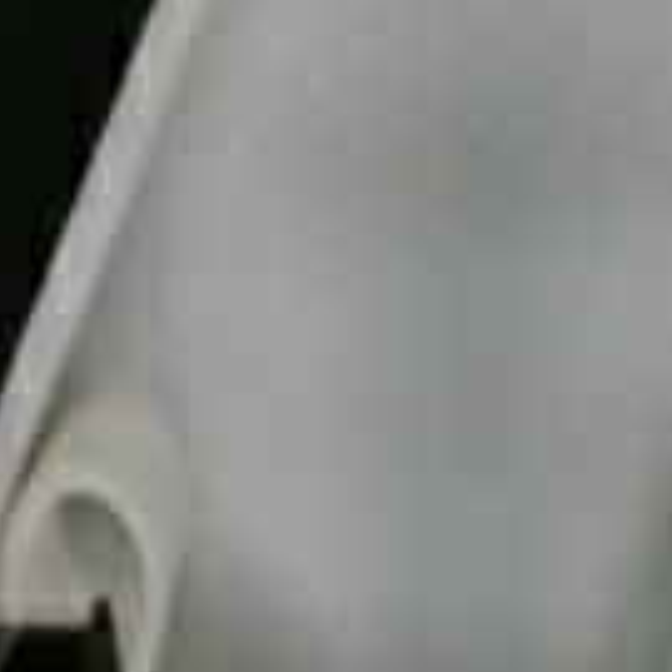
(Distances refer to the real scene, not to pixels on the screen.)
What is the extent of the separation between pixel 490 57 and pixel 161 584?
0.311 feet

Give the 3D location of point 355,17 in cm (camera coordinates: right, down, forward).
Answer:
(0.4, -3.9, 17.0)

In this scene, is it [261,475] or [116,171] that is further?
[261,475]

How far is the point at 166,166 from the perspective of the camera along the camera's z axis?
177 millimetres

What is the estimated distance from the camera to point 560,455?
18.6 centimetres

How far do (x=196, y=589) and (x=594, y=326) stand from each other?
10.2cm

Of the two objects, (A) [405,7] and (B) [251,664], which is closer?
(A) [405,7]

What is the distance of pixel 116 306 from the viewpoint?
18.3cm

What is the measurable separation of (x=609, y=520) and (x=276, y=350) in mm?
84

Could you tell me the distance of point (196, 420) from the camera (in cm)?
18.7

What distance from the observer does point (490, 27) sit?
0.555 ft

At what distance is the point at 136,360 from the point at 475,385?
7.8 centimetres

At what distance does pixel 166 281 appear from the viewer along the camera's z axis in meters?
0.18

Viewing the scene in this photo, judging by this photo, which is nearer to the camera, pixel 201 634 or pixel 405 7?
pixel 405 7

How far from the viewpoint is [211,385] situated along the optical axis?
0.19 metres

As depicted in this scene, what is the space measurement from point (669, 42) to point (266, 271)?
95 mm

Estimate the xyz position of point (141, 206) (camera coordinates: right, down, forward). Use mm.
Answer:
(-43, -16, 179)

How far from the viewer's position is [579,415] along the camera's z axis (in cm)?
18.5

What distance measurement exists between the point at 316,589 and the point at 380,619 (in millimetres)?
16

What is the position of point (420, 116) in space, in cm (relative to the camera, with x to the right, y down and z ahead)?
(1.9, -2.8, 17.3)

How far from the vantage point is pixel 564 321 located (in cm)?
18.0
